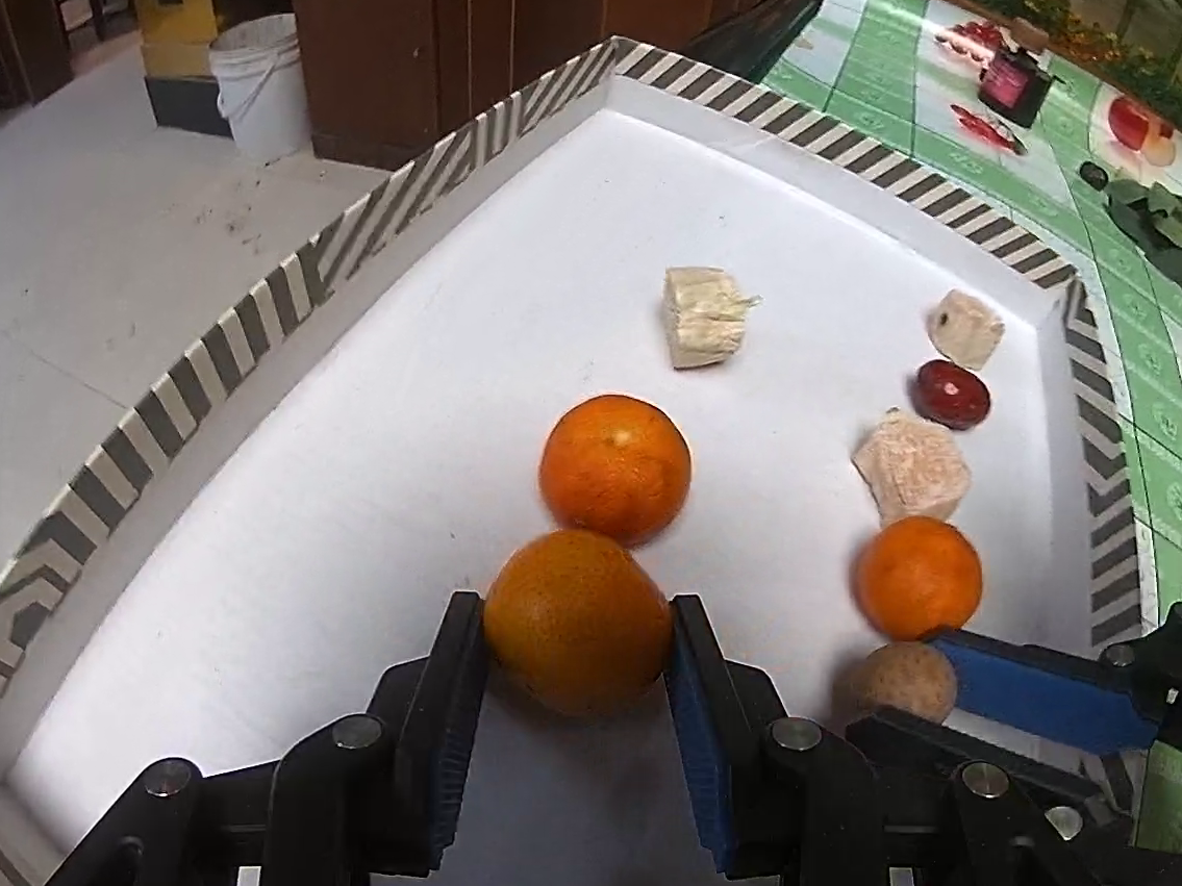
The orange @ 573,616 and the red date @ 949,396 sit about 0.14 meters from each other.
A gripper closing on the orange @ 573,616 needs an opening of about 0.03 meters.
